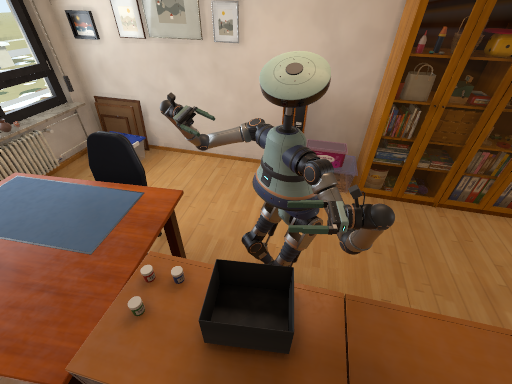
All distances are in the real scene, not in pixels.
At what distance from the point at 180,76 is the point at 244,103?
2.583ft

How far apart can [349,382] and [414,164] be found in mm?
2291

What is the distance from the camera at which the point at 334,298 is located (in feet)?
2.69

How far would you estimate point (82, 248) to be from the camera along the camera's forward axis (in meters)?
1.17

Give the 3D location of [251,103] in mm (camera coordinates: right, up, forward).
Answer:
(-51, 1004, 2841)

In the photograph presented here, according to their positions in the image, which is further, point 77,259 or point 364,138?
point 364,138

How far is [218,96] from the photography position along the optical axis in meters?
2.88

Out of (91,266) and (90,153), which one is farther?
(90,153)

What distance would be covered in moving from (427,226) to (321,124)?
1476 millimetres

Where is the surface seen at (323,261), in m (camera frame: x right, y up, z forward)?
(0.560, -0.577, 2.078)

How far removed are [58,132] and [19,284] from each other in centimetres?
270.5

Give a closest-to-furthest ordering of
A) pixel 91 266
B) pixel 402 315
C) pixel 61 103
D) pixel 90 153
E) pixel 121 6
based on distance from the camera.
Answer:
pixel 402 315, pixel 91 266, pixel 90 153, pixel 121 6, pixel 61 103

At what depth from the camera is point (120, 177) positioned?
5.942 ft

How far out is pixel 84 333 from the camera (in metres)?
0.88

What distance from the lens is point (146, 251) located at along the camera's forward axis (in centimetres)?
117.8

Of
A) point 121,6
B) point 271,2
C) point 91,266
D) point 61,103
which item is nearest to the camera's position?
point 91,266

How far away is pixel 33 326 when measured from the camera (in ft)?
2.95

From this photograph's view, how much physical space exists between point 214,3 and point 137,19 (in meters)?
0.87

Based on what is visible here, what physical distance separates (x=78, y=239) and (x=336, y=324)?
1207 mm

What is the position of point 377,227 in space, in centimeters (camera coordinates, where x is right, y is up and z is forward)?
(30.9, -9.0, 63.6)

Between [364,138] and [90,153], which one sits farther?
[364,138]

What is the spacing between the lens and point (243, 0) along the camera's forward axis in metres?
2.28

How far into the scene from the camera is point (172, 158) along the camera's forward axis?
334.9cm
